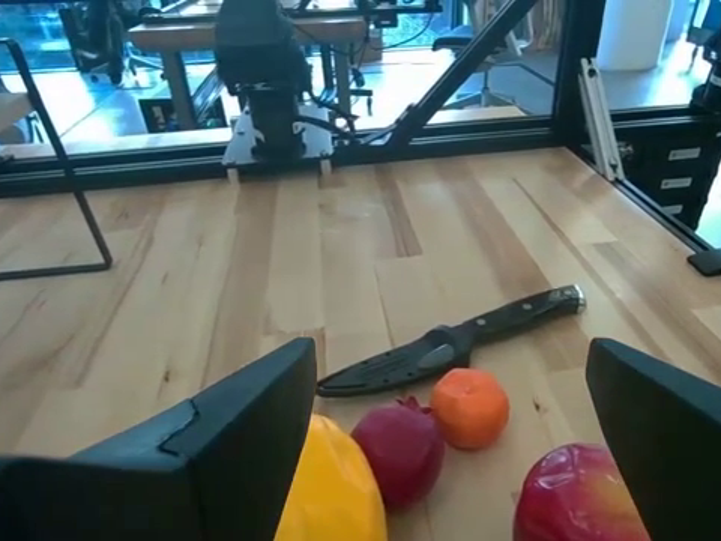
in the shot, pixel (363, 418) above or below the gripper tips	below
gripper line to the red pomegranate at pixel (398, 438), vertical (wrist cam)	down by 0.093 metres
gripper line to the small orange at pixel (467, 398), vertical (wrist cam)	down by 0.092 metres
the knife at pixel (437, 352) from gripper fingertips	0.197 metres
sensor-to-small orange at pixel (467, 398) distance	0.254 metres
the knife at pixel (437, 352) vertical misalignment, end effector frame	down by 0.094 metres
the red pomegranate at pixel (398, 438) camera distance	0.226 metres
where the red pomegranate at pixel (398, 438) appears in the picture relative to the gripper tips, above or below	below
